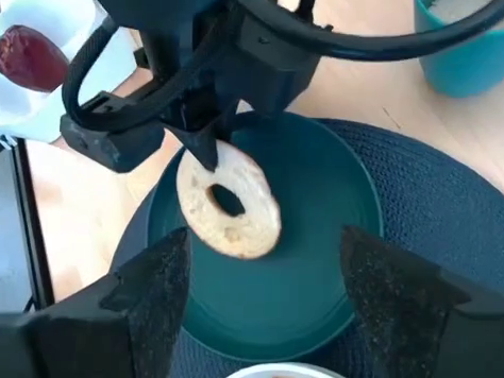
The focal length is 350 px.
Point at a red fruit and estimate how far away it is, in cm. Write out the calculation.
Location: (30, 59)
Opposite edges: (9, 80), (44, 35)
Size in pixels = sqrt((44 - 9)^2 + (80 - 35)^2) = 57 px
Actual size ≈ 6.6 cm
Distance from the camera = focal length * actual size / size in pixels = 350 * 6.6 / 57 = 40.5 cm
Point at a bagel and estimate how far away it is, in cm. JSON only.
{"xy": [242, 235], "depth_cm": 28.3}
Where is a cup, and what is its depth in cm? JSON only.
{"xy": [465, 70], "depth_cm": 21.5}
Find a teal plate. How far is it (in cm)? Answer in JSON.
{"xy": [270, 309], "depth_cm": 27.6}
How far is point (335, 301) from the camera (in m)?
0.255
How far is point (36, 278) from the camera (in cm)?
40.8
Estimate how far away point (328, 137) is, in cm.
26.8
